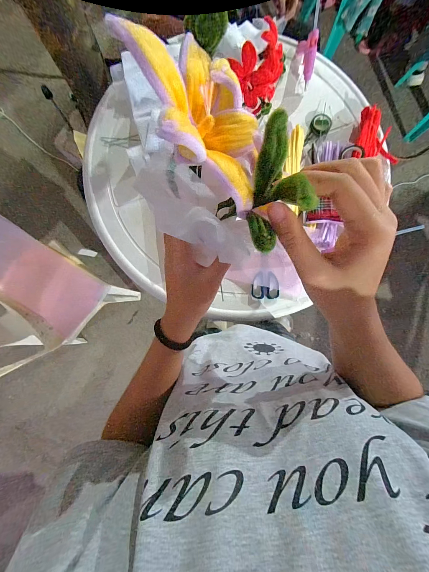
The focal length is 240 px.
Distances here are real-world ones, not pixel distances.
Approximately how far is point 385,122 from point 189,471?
7.241ft

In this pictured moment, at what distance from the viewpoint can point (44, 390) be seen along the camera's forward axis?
1266 millimetres

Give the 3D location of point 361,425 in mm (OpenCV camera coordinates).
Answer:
(126, 119, 207)

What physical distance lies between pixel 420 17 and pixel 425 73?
0.893ft

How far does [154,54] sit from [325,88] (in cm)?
81.0

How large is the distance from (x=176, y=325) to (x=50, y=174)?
1.503m

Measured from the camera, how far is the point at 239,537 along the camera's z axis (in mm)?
156

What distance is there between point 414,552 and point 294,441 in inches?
3.32

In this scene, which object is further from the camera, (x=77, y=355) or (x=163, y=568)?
(x=77, y=355)

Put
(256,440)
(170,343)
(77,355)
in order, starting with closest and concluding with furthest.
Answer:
(256,440)
(170,343)
(77,355)

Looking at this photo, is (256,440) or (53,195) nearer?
(256,440)

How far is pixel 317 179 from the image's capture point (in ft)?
0.537

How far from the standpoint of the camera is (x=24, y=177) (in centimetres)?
131.1

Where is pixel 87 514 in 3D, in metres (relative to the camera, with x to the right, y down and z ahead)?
(-0.102, 0.185, 0.195)

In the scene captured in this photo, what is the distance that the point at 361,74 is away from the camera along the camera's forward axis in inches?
61.93

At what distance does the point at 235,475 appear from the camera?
7.35 inches

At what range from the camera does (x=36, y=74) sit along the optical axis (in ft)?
4.415

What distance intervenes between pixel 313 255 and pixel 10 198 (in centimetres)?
170.9

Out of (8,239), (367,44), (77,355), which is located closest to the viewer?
(8,239)

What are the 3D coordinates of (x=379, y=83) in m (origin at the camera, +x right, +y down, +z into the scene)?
(1.062, -1.304, 1.557)

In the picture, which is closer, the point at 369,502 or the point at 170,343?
the point at 369,502

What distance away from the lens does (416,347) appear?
54.58 inches

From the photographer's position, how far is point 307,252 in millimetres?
172
